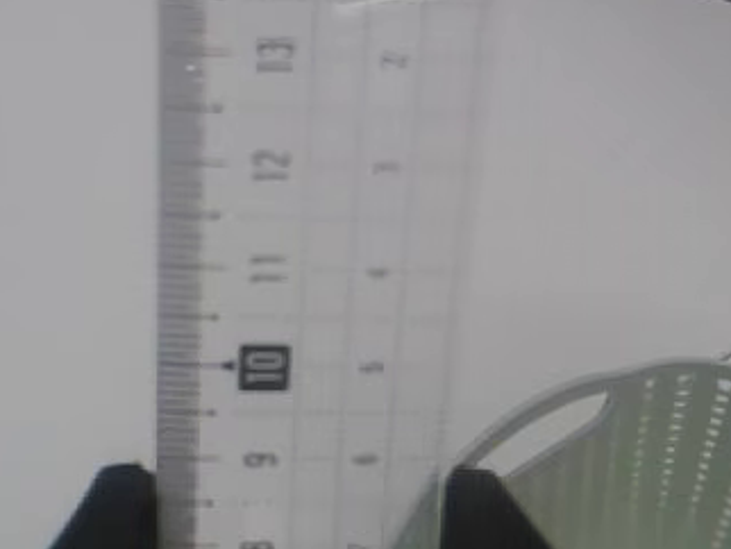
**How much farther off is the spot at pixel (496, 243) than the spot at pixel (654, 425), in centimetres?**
17.2 cm

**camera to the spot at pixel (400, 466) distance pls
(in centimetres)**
11.6 cm

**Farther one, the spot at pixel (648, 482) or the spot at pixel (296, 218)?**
The spot at pixel (648, 482)

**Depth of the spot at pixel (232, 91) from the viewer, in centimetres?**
10.5 cm

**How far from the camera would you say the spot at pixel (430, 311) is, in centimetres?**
11.3 cm

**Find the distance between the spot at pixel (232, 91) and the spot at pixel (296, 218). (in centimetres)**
1.4 cm

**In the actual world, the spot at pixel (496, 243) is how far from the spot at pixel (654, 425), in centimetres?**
18.6 cm

